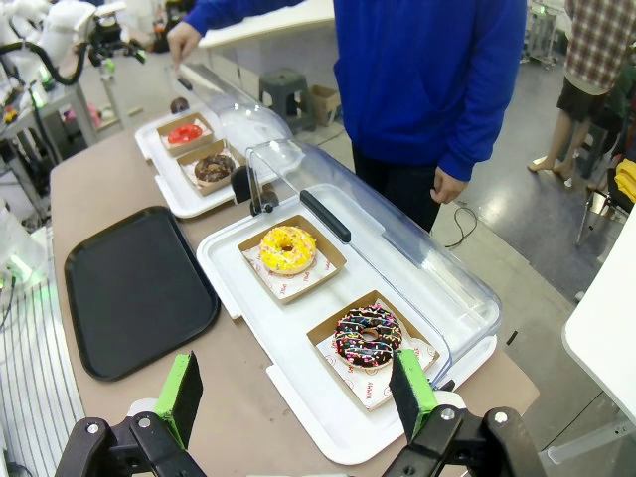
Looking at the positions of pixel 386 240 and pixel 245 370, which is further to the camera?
pixel 245 370

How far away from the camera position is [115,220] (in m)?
0.716

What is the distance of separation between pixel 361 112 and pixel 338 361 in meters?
0.512

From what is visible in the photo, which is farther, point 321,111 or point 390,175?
point 321,111

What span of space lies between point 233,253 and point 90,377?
1.082 ft

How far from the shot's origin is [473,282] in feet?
1.272

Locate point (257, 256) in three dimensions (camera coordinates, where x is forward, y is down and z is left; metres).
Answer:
(0.612, 0.019, 0.104)

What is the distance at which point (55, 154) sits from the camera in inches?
92.46

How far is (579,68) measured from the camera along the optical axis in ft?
4.700

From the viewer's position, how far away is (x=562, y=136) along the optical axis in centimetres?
189.6

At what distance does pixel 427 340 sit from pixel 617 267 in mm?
496

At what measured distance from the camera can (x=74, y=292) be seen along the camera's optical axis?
1.929ft

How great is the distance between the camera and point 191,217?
0.708m

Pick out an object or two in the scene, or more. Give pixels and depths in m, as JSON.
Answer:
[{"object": "dark sprinkled donut", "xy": [367, 336], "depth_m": 0.479}, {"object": "red donut", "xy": [184, 134], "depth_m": 0.854}, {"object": "black tray", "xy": [134, 288], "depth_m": 0.592}]

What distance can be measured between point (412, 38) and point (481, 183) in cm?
180.3

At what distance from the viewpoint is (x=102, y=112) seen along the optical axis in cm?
335.2

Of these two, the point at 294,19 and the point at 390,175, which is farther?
the point at 294,19

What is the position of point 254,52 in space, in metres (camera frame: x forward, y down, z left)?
(2.841, -1.717, 0.565)
